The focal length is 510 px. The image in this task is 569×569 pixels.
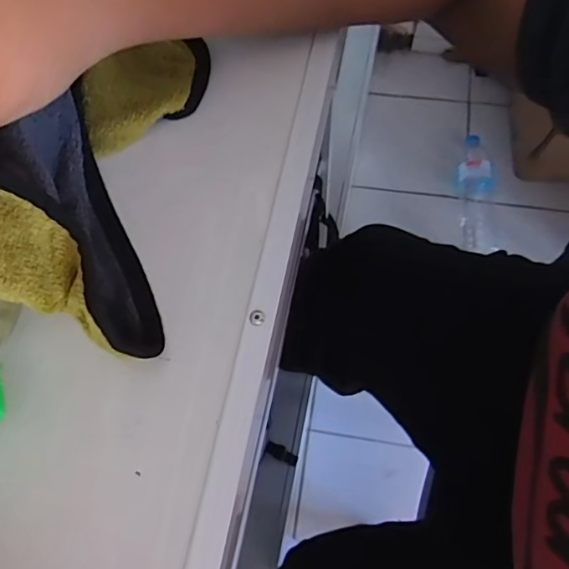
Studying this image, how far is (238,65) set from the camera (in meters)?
0.269

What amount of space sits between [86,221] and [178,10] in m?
0.098

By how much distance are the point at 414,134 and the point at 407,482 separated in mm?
779

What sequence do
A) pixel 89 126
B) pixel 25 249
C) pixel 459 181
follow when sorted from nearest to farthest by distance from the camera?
pixel 25 249
pixel 89 126
pixel 459 181

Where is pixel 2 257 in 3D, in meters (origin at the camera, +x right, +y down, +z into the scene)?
(-0.101, -0.010, 0.182)

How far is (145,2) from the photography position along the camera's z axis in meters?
0.190

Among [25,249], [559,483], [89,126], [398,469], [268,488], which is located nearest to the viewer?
[25,249]

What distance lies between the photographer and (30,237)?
0.637 ft

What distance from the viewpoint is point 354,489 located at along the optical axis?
956 mm

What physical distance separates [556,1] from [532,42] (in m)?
0.019

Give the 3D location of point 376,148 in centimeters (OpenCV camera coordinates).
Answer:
(21.6, -32.1, 119.6)

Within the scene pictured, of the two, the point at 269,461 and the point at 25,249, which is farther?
the point at 269,461

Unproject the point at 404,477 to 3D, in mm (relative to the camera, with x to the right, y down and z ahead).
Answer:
(229, 368, 967)

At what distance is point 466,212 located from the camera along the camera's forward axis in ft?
3.715

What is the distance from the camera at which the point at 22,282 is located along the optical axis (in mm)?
186

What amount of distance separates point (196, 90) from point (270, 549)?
79.3 centimetres

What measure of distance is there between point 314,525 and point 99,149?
84.1cm

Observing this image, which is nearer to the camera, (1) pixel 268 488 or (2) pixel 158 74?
(2) pixel 158 74

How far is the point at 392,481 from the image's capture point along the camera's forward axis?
3.162 feet

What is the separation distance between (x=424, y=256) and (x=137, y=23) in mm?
457

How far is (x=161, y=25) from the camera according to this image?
20.3 centimetres

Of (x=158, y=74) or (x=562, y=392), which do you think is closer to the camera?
(x=158, y=74)

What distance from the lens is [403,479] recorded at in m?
0.965
